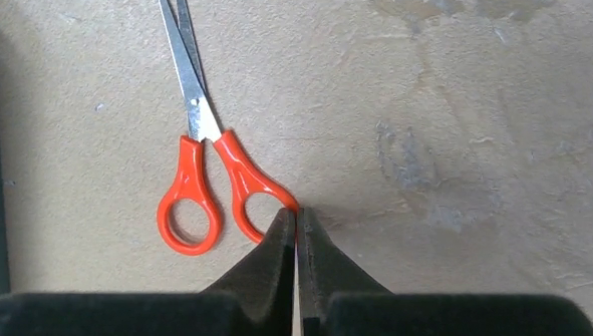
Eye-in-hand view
- Could you tell me how far apart point (330, 138) and point (460, 325) really are?
- 10.8 cm
- Tell me the distance from the viewpoint to point (171, 257).
- 17.3 cm
- What's the camera's distance to point (330, 138)?
- 13.8 cm
- What distance separates point (35, 22) from the camera?
- 14.0 cm
